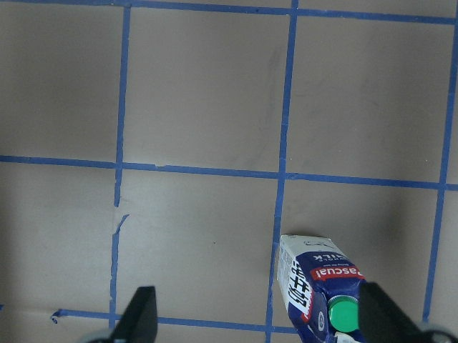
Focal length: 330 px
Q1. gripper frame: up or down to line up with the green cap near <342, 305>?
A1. down

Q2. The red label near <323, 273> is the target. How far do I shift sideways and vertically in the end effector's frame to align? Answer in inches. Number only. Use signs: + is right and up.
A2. 3.3, -2.4

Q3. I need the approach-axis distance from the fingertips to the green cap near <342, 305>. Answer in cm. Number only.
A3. 14.5

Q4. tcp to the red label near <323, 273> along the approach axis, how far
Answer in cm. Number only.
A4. 17.3

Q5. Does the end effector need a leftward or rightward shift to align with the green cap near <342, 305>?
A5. right

